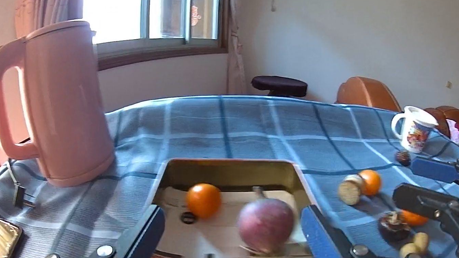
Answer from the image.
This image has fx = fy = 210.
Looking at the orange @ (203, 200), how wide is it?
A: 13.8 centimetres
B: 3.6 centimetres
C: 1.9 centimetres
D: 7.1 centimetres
B
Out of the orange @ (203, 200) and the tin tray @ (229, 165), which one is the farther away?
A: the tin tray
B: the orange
A
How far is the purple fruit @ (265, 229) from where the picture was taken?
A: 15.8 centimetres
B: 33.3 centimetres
A
